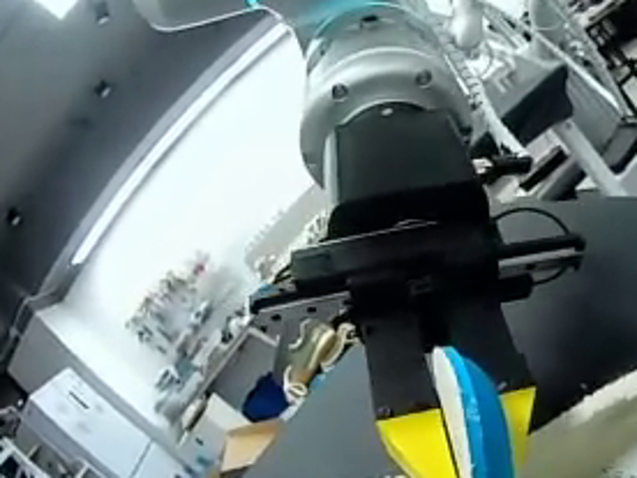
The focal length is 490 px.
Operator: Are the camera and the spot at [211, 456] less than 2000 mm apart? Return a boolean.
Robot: False
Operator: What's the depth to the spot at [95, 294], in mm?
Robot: Around 4726 mm.
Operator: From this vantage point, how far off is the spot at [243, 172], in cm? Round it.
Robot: Around 469 cm.
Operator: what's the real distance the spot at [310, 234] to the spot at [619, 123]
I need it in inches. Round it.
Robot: Around 122 in.
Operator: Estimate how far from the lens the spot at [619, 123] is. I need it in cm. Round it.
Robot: Around 163 cm.
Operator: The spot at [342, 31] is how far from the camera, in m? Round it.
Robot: Around 0.28 m.
